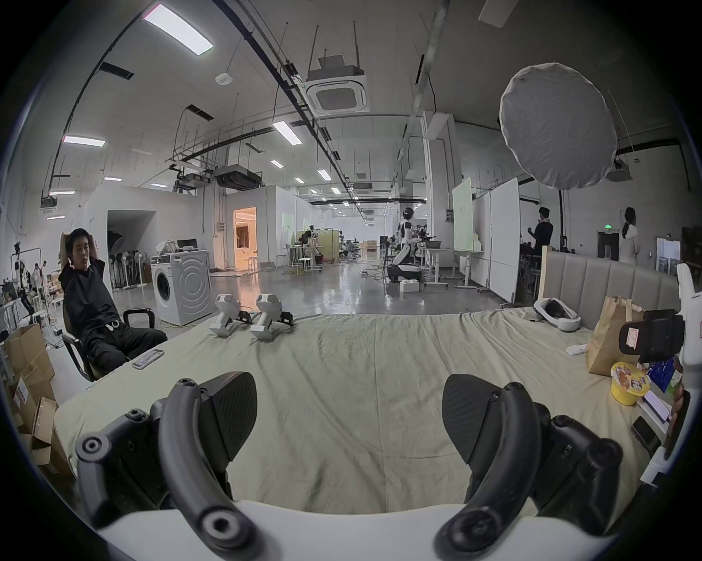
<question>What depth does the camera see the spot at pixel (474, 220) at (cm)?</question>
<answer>356.8 cm</answer>
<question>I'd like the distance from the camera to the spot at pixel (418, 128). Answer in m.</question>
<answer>5.129 m</answer>
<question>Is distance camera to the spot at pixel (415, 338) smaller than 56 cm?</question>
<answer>nope</answer>
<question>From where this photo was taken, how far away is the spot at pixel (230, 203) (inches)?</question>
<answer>253.2 in</answer>
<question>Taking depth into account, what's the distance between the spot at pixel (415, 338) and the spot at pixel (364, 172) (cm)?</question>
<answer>795.6 cm</answer>
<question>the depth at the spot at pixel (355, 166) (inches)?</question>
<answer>281.9 in</answer>
